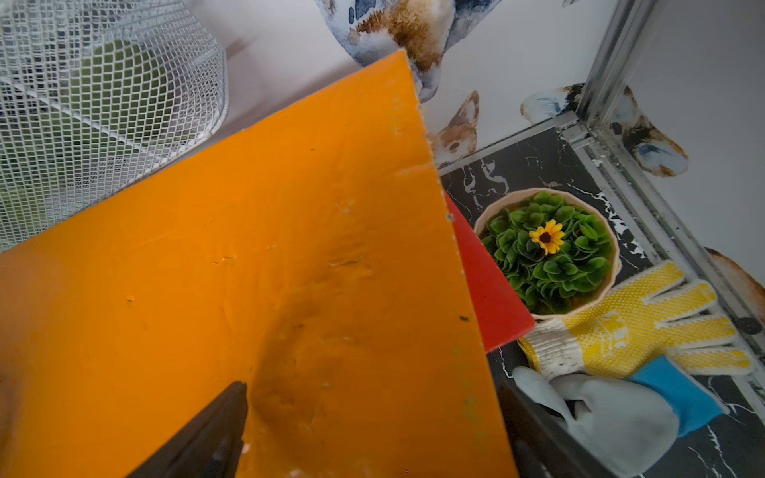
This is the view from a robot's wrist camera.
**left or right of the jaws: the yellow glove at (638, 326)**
Right

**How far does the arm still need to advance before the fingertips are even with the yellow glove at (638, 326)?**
About 0.184 m

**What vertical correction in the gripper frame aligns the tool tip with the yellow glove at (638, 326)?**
Down: 0.138 m

